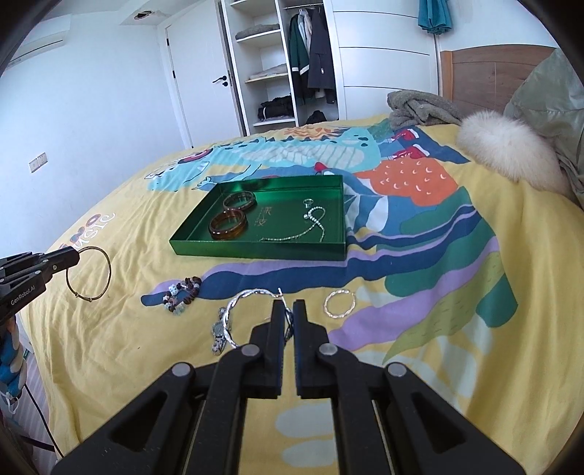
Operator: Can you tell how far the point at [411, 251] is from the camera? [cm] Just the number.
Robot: 28
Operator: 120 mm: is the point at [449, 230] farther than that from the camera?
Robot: Yep.
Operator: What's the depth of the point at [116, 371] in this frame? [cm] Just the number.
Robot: 21
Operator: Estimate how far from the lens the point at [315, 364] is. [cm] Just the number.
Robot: 7
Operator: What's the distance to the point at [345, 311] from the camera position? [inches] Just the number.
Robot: 10
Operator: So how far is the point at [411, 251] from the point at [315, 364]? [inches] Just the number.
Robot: 11
